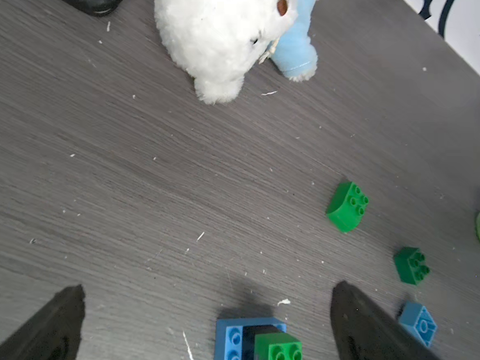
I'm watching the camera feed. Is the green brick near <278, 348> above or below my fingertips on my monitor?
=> below
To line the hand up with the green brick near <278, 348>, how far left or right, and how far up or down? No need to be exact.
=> 6 cm to the right; 13 cm down
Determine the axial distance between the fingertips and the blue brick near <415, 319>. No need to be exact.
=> about 14 cm
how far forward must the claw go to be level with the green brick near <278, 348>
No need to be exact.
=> about 6 cm
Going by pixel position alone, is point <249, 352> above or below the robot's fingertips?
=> below
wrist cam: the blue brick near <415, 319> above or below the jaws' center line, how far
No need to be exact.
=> 23 cm down
